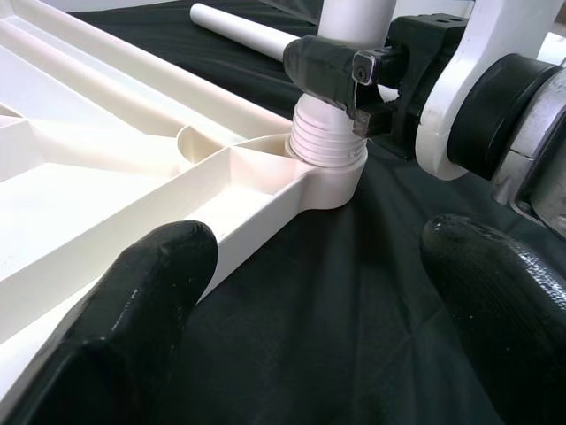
Relative to the camera, pixel (x=26, y=123) sits at a depth of 0.217m.
The camera depth at pixel (x=250, y=25) is 0.455m.
From the look of it, pixel (x=422, y=204) is 0.283m from the camera.
Of pixel (x=200, y=16) and pixel (x=500, y=164), the camera is closer to pixel (x=500, y=164).
